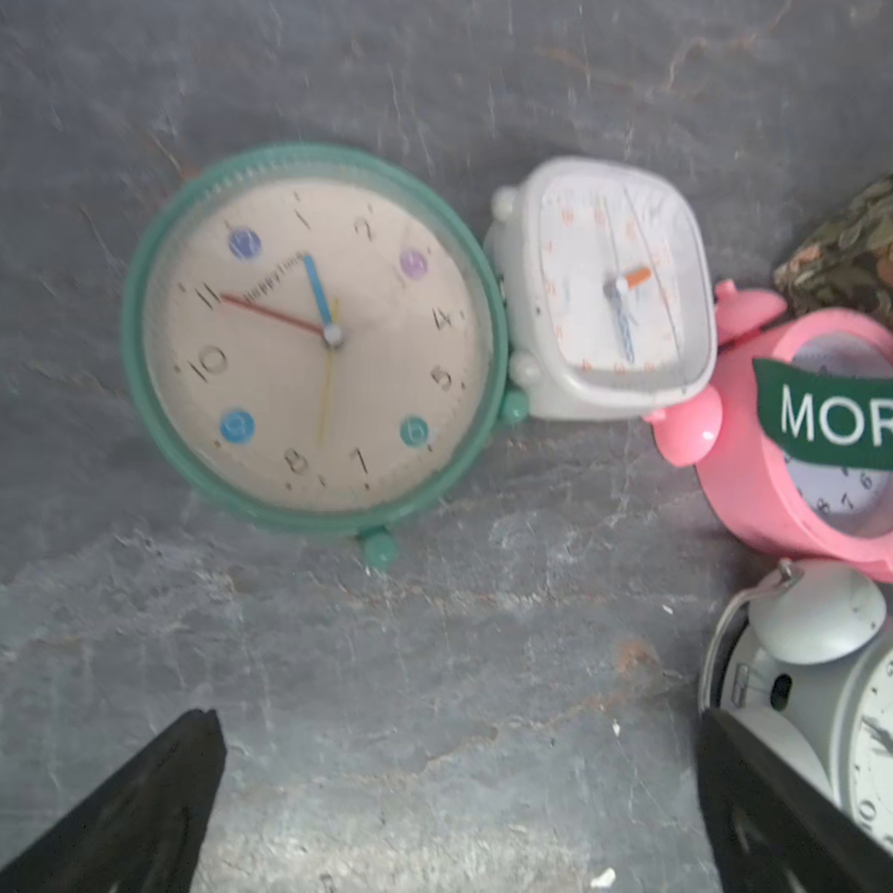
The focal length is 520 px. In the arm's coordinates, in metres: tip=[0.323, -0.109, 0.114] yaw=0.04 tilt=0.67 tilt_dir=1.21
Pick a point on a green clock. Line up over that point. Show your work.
Green clock: at (310, 339)
Going straight down, the gripper lands at: (373, 616)
Offset right in the picture ≈ -0.028 m
Offset up in the picture ≈ 0.091 m
Picture right, in the arm's axes = (cos(yaw), sin(yaw)) = (cos(0.04), sin(0.04)) = (0.999, 0.040)
Picture up, in the arm's axes = (-sin(yaw), cos(yaw)) = (-0.040, 0.999)
Move = offset right · picture right + offset up · picture up = -0.028 · (0.999, 0.040) + 0.091 · (-0.040, 0.999) = (-0.032, 0.090) m
New position = tip + move = (0.323, -0.109) + (-0.032, 0.090) = (0.291, -0.019) m
Distance to move = √((-0.032)² + 0.090²) = 0.096 m
Lined up before moving (within 0.02 m)? 0.096 ≥ 0.02, so no
